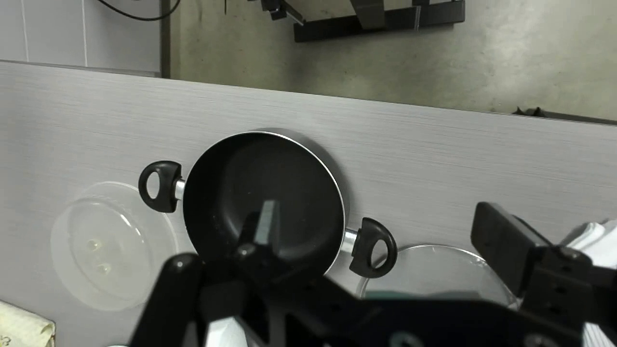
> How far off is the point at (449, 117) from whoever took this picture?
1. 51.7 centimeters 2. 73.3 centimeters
1.
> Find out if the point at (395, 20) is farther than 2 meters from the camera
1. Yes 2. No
2.
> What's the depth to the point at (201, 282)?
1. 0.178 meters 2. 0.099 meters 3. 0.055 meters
2.
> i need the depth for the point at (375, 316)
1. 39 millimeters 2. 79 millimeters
2.
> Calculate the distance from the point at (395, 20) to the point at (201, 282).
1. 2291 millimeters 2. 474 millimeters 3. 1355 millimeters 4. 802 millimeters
3.
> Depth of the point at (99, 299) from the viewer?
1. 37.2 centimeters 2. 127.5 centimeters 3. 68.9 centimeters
3.
